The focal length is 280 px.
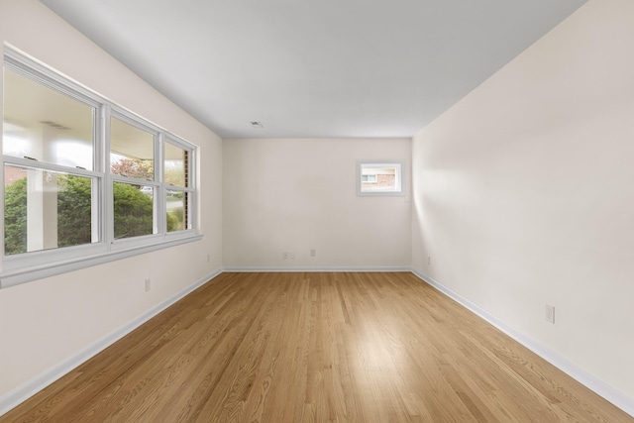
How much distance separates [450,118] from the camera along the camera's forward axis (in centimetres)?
391

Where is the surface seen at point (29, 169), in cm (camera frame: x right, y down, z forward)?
(-200, -29, 195)

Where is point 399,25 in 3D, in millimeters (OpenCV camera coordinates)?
(625, -1408, 2127)

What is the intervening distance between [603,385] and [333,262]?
13.3 ft

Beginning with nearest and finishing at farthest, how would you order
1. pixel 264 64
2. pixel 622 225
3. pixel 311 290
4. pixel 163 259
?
1. pixel 622 225
2. pixel 264 64
3. pixel 163 259
4. pixel 311 290

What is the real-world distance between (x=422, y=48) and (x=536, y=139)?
1.24 meters

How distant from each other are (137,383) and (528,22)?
3810 mm

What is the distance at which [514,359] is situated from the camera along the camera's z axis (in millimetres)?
2238

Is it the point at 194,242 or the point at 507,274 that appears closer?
the point at 507,274

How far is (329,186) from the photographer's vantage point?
5.54 metres

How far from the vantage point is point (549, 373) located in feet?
6.68

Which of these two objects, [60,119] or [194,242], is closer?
[60,119]

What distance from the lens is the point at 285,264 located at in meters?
5.54

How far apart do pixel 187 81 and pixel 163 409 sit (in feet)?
9.74

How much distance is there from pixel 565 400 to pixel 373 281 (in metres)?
3.03

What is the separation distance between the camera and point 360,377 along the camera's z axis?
6.49 feet

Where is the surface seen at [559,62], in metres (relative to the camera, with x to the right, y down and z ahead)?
(1.84, -1.13, 2.14)

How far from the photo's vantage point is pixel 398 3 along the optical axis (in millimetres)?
1897

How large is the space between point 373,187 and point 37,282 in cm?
489

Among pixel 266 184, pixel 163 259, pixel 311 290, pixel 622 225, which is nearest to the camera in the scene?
pixel 622 225

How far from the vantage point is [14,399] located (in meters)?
1.70

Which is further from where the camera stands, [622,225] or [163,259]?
[163,259]

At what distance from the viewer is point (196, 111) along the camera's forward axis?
4.01 m
